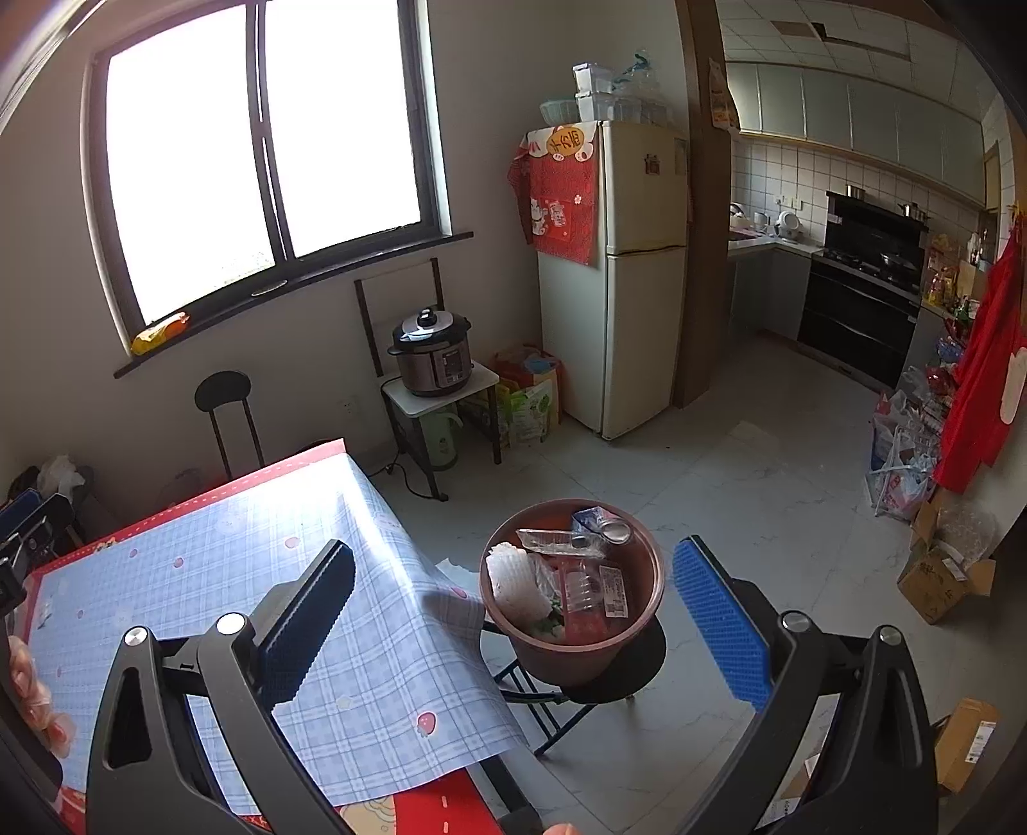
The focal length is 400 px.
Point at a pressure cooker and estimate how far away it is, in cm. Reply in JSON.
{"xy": [429, 349], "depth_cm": 131.0}
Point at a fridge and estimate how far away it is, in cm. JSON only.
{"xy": [611, 317], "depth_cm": 144.7}
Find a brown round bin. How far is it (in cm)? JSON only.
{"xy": [558, 665], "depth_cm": 48.0}
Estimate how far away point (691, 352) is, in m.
1.806
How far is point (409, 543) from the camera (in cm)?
54.4
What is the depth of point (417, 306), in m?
1.610
